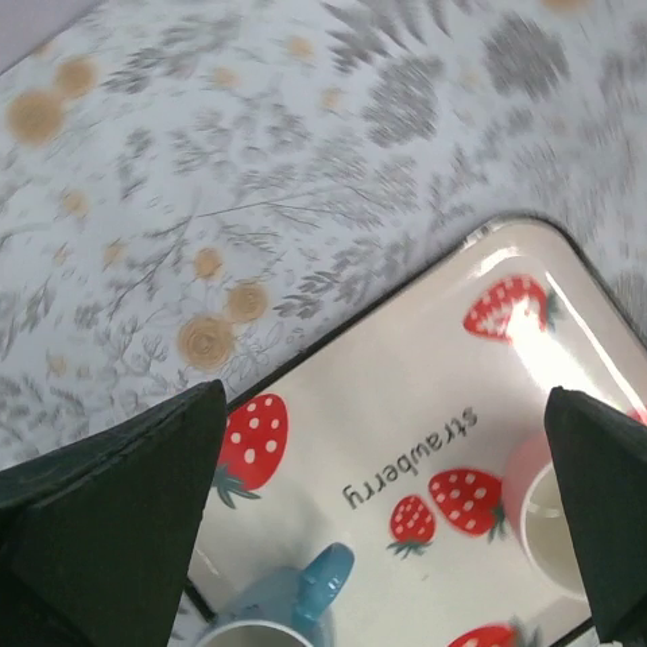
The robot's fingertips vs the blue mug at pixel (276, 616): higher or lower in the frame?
higher
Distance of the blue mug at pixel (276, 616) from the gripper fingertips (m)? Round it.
0.22 m
